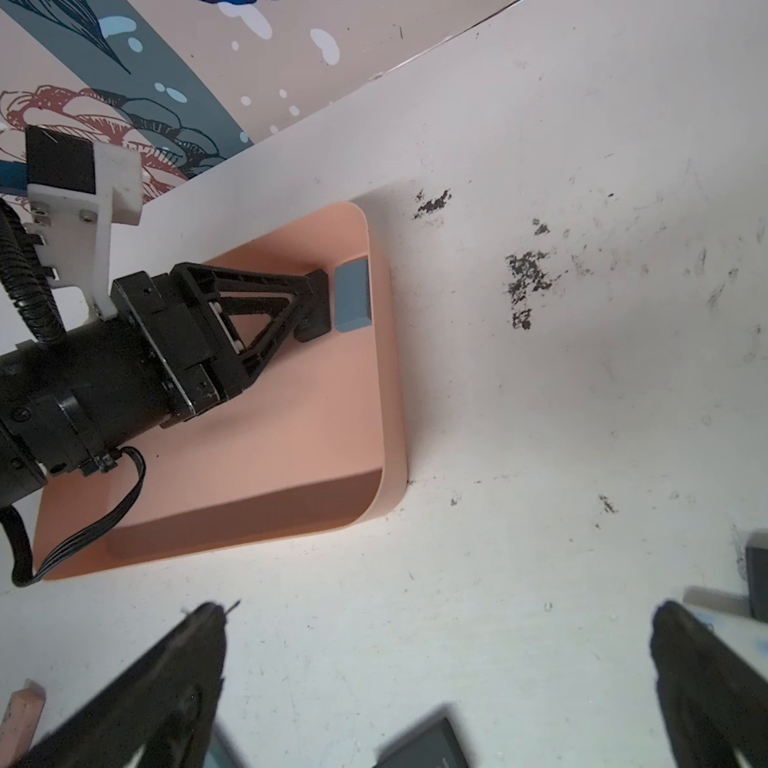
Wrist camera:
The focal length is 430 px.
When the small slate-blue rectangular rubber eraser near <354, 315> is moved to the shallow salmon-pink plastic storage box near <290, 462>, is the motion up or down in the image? down
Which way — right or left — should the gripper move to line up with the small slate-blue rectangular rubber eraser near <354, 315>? left
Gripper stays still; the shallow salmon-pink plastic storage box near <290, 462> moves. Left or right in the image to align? right
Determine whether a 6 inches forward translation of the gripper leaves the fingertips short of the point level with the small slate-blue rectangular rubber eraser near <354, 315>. yep
